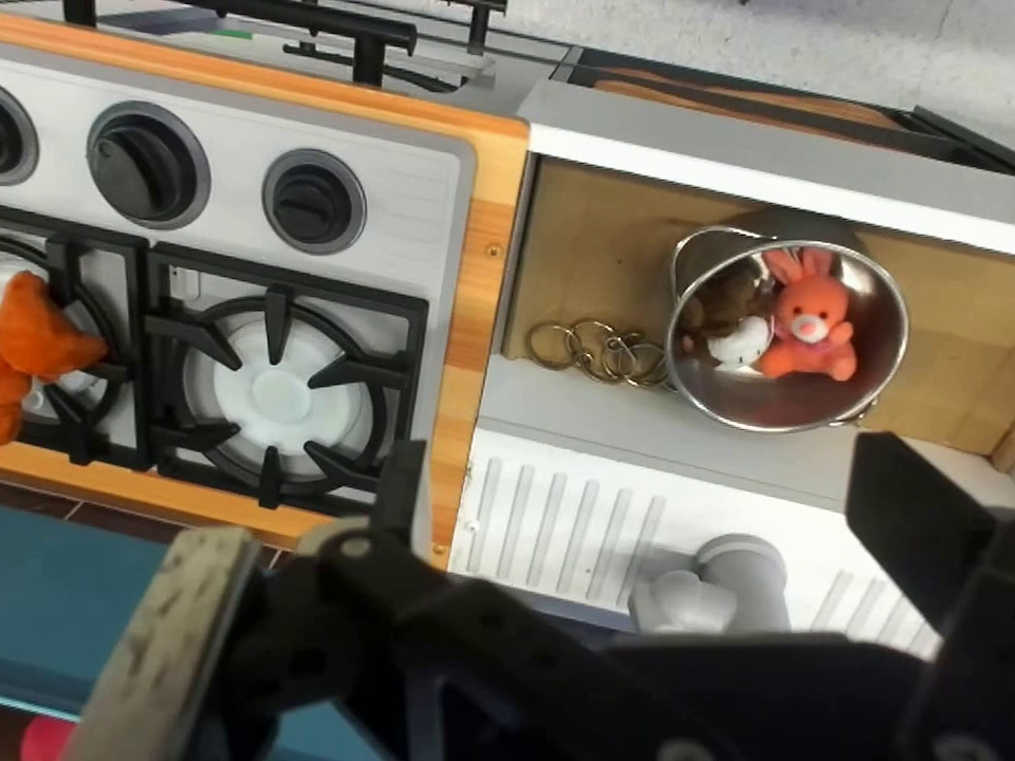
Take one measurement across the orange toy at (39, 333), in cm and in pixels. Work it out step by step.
True size ≈ 3.5 cm
Opposite edges: (7, 365), (63, 311)
Size in the image = √((63 - 7)² + (365 - 311)²) = 78 px
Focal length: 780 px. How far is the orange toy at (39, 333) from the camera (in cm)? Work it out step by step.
Distance from the camera = focal length × true size / size in the image = 780 × 3.5 / 78 = 35.0 cm
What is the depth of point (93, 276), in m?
0.380
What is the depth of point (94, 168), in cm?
34.7
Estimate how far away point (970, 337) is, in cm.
45.1
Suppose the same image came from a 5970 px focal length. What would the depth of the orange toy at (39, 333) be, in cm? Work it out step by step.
Distance from the camera = focal length × true size / size in the image = 5970 × 3.5 / 78 = 267.9 cm
